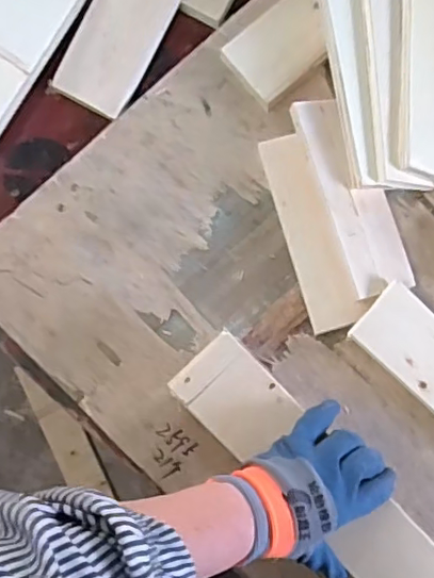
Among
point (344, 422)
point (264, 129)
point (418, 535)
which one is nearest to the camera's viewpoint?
point (418, 535)

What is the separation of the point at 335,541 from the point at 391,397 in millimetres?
162

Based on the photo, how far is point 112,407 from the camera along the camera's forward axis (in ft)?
1.945

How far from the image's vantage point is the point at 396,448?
567 millimetres

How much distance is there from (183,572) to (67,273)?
1.098ft

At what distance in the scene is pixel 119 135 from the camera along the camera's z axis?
64.4cm

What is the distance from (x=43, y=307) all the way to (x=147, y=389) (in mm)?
126

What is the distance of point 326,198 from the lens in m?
0.587

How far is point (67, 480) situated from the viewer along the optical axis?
3.863ft

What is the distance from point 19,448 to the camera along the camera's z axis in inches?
49.12

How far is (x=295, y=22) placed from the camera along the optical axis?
0.641 metres

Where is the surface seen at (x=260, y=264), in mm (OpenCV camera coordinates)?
(45, -22, 614)

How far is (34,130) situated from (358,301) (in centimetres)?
35.9

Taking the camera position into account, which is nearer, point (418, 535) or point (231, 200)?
point (418, 535)

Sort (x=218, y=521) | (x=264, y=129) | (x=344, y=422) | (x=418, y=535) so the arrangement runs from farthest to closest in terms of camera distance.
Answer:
(x=264, y=129)
(x=344, y=422)
(x=418, y=535)
(x=218, y=521)

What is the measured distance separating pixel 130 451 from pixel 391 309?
285 millimetres

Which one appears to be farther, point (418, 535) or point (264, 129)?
point (264, 129)

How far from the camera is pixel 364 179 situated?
1.935 ft

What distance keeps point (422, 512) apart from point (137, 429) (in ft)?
0.962

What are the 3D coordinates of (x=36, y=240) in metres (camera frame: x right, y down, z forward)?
(-0.170, -0.042, 0.624)

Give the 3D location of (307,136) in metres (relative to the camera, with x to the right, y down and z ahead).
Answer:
(0.088, -0.142, 0.601)

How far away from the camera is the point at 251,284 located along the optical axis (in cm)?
61.0

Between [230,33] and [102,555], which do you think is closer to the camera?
[102,555]
